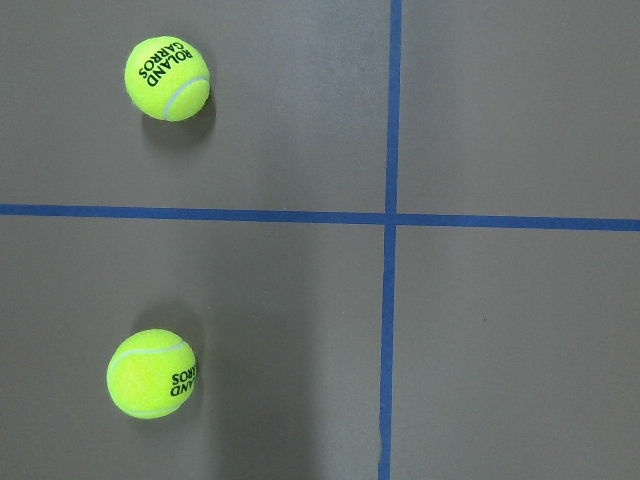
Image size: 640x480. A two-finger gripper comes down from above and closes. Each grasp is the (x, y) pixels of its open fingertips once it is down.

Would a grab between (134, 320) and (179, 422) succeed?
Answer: Yes

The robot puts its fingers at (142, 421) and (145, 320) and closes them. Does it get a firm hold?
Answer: Yes

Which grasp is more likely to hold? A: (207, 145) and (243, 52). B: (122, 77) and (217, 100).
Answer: B

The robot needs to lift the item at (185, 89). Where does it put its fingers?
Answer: [[131, 118], [210, 48]]

